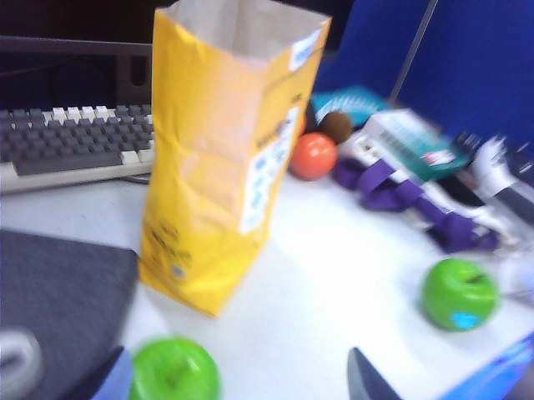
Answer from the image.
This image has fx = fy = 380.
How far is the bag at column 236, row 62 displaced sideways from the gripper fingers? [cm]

left by 1.5 centimeters

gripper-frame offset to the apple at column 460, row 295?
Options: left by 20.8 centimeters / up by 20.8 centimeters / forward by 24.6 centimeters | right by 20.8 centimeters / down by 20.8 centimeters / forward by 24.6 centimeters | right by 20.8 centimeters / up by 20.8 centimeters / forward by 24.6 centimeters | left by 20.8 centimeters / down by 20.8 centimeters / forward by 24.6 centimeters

right by 20.8 centimeters / down by 20.8 centimeters / forward by 24.6 centimeters

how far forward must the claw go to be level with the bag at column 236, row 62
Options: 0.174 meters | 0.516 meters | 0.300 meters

0.174 meters

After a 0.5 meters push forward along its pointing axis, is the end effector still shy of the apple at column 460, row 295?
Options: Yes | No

No

